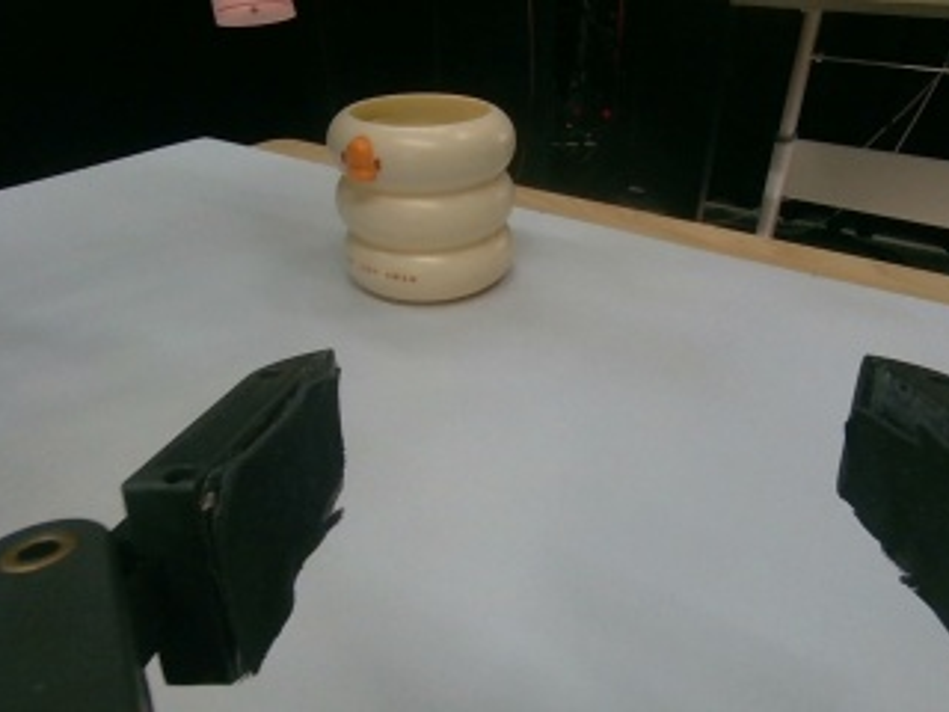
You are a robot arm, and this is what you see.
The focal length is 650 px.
width of the cream holder @ (425,143) - 9.6 cm
